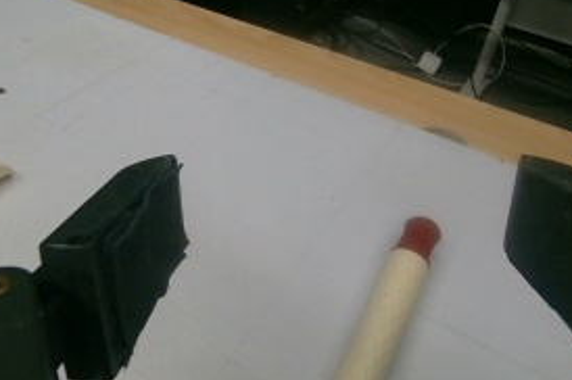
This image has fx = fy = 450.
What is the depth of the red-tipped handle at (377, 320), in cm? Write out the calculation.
True size: about 2.1 cm
Opposite edges: (363, 314), (403, 332)
Apparent size = sqrt((403 - 363)^2 + (332 - 314)^2) = 44 px
Depth = focal length * true size / apparent size = 450 * 2.1 / 44 = 21.5 cm
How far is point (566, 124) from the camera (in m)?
1.504
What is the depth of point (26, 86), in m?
0.372
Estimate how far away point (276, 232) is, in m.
0.276
